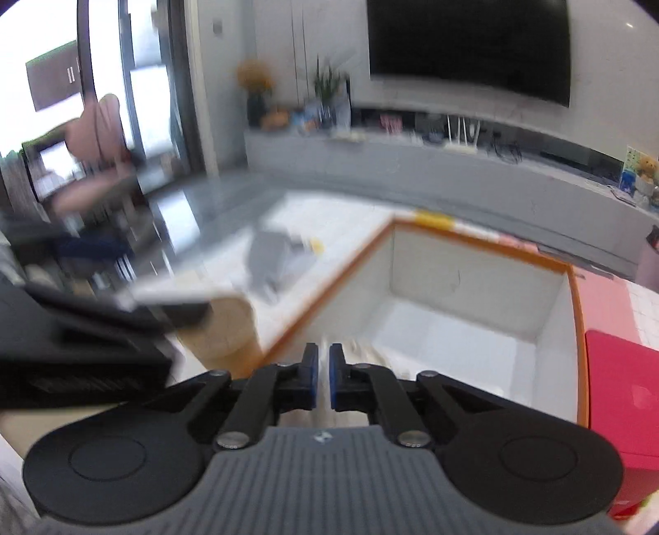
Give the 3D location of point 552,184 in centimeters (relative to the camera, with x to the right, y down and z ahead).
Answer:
(116.7, -47.5, 122.6)

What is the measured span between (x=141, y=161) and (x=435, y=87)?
171.9 cm

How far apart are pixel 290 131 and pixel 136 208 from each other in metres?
1.19

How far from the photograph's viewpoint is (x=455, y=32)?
1.18 meters

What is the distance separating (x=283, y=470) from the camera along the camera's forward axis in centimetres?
4.8

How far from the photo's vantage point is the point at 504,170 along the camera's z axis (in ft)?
4.46

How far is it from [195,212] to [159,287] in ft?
4.81

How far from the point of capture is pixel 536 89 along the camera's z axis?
1.12 m

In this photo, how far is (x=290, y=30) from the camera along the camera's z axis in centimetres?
176.2

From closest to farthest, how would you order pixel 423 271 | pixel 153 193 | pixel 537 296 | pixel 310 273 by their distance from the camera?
pixel 537 296 → pixel 423 271 → pixel 310 273 → pixel 153 193

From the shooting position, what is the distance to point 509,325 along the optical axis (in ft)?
1.08

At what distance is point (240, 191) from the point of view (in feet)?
6.47

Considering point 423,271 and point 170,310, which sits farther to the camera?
point 423,271

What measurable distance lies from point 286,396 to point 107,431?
52 mm

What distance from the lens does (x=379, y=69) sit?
156.8 cm

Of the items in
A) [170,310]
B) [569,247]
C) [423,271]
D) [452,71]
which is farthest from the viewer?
[452,71]

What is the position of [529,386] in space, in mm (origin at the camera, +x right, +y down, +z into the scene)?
(216, 116, 262)

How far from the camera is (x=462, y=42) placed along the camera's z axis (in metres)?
1.20

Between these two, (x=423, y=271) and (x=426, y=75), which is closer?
(x=423, y=271)

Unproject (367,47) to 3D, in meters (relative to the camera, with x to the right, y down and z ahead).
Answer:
(0.272, -1.472, 1.581)

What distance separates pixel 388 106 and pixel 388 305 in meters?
1.83

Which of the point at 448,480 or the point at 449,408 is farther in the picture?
the point at 449,408

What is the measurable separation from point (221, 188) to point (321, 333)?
2079 millimetres
